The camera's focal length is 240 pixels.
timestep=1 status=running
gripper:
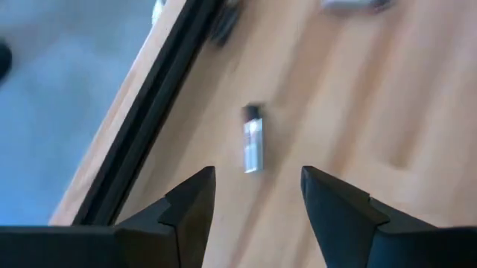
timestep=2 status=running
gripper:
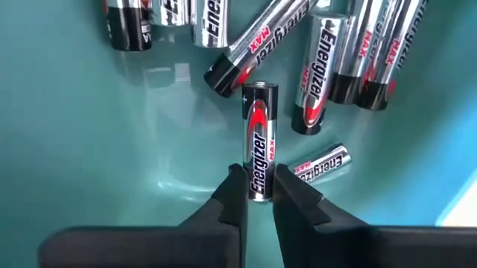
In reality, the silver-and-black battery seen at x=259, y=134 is 1.2 centimetres wide.
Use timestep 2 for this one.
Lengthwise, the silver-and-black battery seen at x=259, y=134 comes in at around 4.9 centimetres.
